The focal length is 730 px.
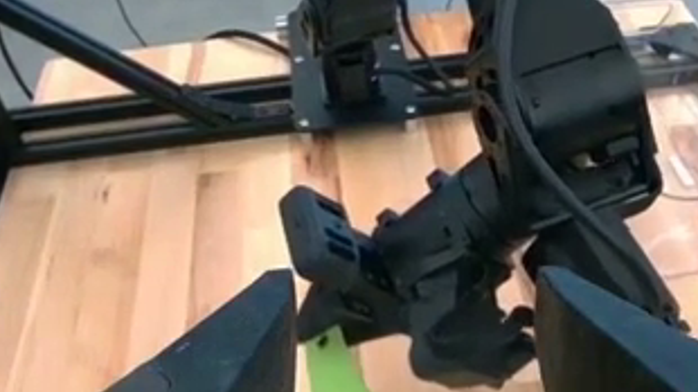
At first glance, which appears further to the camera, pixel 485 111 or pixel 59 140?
pixel 59 140

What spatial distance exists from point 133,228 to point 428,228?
36.3 centimetres

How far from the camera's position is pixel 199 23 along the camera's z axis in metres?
2.218

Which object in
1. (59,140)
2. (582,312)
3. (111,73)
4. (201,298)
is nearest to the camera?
(582,312)

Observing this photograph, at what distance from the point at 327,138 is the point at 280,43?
0.170 meters

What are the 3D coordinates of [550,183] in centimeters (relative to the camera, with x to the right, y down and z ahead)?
(9.2, -0.6, 33.3)

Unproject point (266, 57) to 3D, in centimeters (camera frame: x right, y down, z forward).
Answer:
(-9.5, -16.0, 84.1)

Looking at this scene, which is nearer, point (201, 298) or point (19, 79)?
point (201, 298)

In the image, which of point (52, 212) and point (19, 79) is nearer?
point (52, 212)

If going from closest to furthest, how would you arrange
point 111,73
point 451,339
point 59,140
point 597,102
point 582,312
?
point 582,312
point 597,102
point 451,339
point 111,73
point 59,140

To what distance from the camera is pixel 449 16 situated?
86.1 centimetres

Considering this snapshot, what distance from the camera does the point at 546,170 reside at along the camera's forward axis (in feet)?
1.086

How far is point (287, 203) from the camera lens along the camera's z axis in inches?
15.97

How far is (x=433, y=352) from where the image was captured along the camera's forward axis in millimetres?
401

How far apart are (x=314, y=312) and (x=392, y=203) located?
0.790 feet

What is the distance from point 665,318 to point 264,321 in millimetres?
294

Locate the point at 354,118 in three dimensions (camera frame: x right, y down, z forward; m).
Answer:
(0.005, -0.078, 0.733)

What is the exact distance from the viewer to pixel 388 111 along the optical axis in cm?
73.5

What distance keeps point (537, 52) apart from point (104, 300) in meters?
0.443

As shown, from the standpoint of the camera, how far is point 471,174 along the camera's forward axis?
400 millimetres

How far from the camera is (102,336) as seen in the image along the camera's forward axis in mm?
602

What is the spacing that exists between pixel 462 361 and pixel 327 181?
33.5cm

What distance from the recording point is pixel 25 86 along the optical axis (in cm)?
80.5
